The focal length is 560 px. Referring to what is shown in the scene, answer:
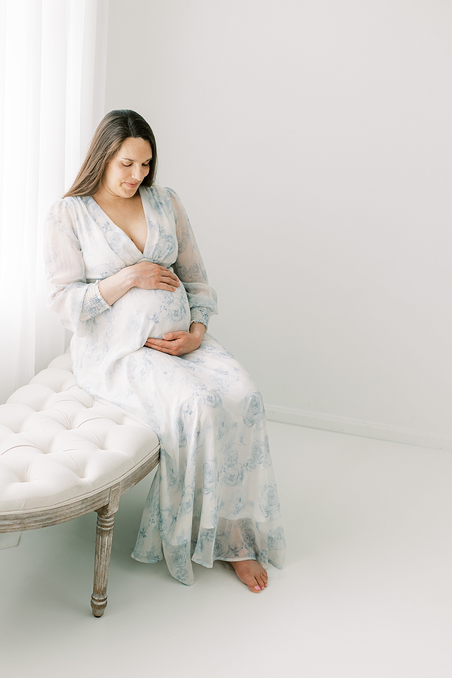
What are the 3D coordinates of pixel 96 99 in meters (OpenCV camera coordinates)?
(-0.57, -1.06, 2.44)

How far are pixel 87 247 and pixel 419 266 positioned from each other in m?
1.60

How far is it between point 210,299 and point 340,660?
1.19 m

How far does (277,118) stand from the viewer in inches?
103

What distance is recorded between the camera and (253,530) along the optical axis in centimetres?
177

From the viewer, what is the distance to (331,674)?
141 centimetres

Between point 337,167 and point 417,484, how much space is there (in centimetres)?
148

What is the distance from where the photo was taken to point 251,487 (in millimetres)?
1743

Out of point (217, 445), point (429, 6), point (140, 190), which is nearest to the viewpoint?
point (217, 445)

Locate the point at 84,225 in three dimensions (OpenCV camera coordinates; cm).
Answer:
(-46, -37, 179)

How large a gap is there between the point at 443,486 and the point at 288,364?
93 cm

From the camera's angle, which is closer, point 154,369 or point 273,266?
point 154,369

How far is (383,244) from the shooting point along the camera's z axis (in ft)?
8.65

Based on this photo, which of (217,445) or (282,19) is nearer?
(217,445)

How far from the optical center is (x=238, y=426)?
170 cm

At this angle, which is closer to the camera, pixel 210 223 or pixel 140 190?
pixel 140 190

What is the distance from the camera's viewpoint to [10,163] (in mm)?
1876

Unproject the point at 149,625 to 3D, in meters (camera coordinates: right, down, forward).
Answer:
(-0.20, 0.77, 1.51)

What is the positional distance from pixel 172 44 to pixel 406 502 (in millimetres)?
2340

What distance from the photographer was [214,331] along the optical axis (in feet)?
9.73

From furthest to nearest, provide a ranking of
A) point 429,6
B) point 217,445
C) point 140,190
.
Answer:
point 429,6, point 140,190, point 217,445

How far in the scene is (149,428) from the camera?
162 cm

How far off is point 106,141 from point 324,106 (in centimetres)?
125
